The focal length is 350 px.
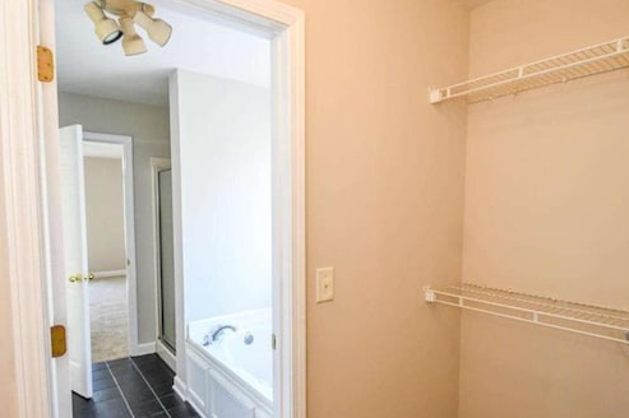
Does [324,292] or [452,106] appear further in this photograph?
[452,106]

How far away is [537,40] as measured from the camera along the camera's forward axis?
5.33 feet

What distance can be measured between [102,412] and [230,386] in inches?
47.3

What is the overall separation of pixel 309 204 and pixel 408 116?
68 centimetres

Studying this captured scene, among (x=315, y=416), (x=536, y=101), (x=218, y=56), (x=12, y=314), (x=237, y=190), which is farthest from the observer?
(x=237, y=190)

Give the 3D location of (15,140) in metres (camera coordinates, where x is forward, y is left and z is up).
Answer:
(0.82, 0.69, 0.16)

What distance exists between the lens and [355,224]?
4.72 ft

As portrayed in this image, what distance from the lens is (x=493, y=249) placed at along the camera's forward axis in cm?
177

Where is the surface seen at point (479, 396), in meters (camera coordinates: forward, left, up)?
(1.84, -0.87, -1.00)

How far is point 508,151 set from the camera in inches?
67.7

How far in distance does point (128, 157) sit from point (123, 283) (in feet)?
15.0

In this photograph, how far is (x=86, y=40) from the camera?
2.25 metres

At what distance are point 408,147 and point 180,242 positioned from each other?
6.43 ft

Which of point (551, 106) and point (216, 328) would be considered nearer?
point (551, 106)

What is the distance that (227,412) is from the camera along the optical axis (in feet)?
7.11

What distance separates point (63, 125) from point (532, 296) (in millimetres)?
3831

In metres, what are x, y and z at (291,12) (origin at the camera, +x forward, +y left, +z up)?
(1.24, 0.08, 0.67)

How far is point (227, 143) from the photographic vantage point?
298 cm

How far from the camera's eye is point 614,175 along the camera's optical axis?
1.41 m

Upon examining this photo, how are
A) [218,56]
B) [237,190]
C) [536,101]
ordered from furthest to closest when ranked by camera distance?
[237,190] > [218,56] > [536,101]

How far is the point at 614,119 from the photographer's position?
55.5 inches

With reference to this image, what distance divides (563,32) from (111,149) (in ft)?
22.9

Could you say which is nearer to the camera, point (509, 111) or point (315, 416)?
point (315, 416)
